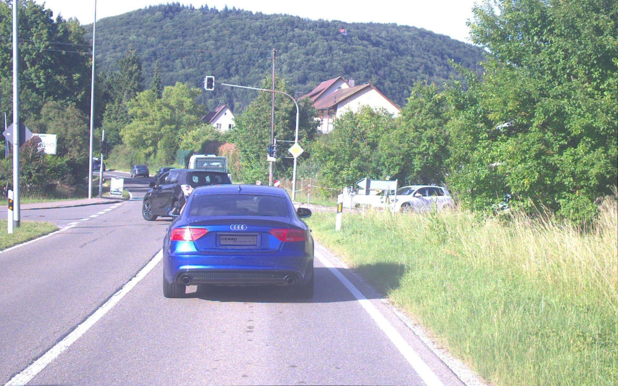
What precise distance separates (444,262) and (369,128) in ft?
158

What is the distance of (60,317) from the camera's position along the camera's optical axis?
455 inches

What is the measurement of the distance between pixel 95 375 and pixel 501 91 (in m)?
16.1

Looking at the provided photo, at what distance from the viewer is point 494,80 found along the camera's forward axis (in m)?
22.9

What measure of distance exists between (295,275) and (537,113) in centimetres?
1222

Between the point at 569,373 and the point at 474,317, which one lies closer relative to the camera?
the point at 569,373

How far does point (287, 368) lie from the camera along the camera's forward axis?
8.84 metres

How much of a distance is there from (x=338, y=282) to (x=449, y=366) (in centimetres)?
672

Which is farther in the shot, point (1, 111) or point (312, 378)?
point (1, 111)

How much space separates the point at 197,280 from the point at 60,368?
3941 millimetres

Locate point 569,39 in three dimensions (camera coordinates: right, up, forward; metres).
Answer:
(5.30, 3.01, 22.29)

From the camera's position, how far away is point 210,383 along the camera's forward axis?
794cm

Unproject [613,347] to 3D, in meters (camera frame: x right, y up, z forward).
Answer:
(2.54, -1.30, 9.15)

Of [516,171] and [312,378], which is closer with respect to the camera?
[312,378]

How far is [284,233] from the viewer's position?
1238 centimetres

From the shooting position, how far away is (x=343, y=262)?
19.4m

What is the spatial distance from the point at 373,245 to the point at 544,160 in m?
4.53

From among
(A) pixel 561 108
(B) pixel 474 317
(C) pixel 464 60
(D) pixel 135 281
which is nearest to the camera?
(B) pixel 474 317

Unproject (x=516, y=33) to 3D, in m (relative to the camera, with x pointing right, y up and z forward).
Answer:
(4.51, 3.32, 23.70)

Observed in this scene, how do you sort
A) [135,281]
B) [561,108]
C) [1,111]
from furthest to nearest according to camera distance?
[1,111] → [561,108] → [135,281]

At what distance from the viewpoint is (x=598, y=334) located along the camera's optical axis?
9017 millimetres

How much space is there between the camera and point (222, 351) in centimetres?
942

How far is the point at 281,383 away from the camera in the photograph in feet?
26.2
